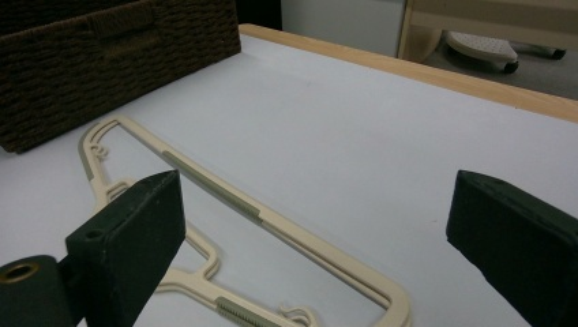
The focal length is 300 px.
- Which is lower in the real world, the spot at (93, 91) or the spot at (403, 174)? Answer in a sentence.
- It's the spot at (403, 174).
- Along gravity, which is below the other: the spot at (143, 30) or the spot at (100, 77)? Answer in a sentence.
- It's the spot at (100, 77).
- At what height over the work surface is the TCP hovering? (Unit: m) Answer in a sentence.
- The drop is 0.135 meters.
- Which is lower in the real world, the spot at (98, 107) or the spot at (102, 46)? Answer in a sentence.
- It's the spot at (98, 107).
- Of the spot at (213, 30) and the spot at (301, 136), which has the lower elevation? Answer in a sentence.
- The spot at (301, 136) is lower.
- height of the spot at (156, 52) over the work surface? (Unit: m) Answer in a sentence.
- It's 0.054 meters up.
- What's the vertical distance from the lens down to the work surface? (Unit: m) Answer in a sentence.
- It's 0.217 meters up.
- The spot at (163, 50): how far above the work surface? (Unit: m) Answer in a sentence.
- Its height is 0.054 meters.
